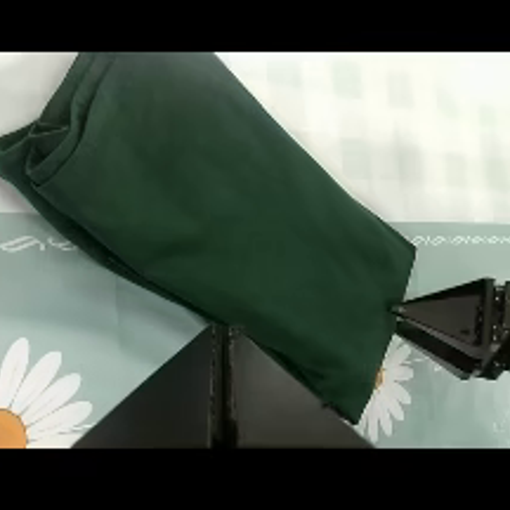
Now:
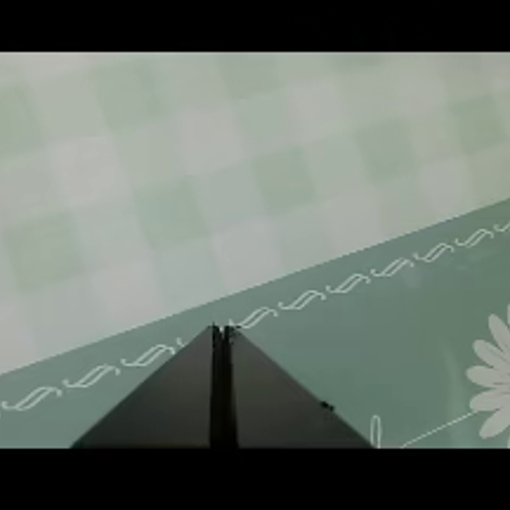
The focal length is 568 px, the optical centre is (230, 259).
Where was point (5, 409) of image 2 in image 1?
out of view
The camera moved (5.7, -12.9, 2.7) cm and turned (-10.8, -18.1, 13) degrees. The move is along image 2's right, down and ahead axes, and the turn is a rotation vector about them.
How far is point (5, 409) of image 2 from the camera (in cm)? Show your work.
In image 1: out of view, so can't triangulate
Depth by eye: about 31.9 cm
